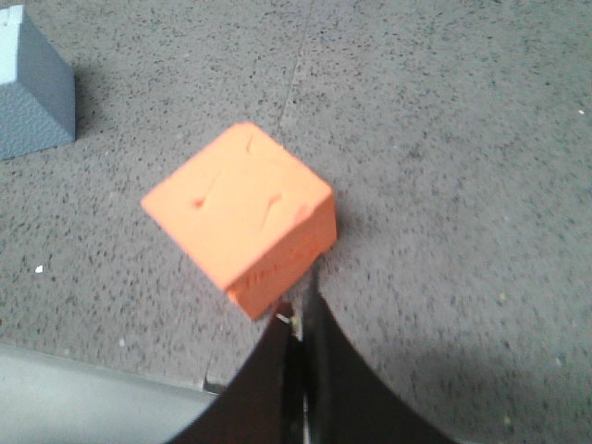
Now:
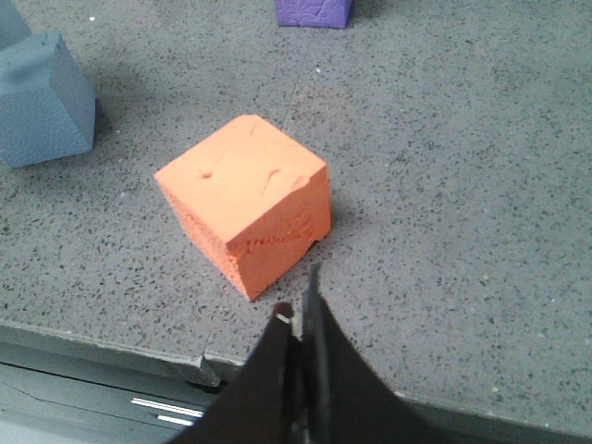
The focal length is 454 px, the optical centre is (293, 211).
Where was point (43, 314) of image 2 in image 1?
[39, 331]
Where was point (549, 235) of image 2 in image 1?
[575, 248]
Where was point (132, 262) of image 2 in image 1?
[127, 274]
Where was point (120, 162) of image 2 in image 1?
[107, 155]
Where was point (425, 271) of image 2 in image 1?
[437, 289]
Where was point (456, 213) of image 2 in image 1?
[474, 221]
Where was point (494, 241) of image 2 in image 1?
[514, 255]
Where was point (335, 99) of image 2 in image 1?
[342, 77]
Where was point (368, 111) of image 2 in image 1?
[379, 92]
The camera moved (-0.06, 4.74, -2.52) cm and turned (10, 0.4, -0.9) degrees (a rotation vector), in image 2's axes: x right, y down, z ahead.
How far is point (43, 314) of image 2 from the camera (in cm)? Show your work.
In image 1: (39, 331)
Lens distortion: small
With the camera's turn undone = (39, 331) rotated by (-10, -0.4, 0.9) degrees = (16, 417)
Disparity in y = 417 − 314 = 103 px
Pixels from centre = 417 − 211 = 206 px
Depth = (focal length × move down − pixels from centre × move ahead) ÷ disparity = (454 × 4.74 − 206 × (-2.52)) ÷ 103 = (2151.96 − (-519.12)) ÷ 103 = 2671.08 ÷ 103 = 25.9 cm
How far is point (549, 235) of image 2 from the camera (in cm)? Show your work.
In image 1: (575, 248)
Lens distortion: small
With the camera's turn undone = (575, 248) rotated by (-10, -0.4, 0.9) degrees = (578, 334)
Disparity in y = 334 − 235 = 99 px
Pixels from centre = 334 − 211 = 123 px
Depth = (focal length × move down − pixels from centre × move ahead) ÷ disparity = (454 × 4.74 − 123 × (-2.52)) ÷ 99 = (2151.96 − (-309.96)) ÷ 99 = 2461.92 ÷ 99 = 24.9 cm
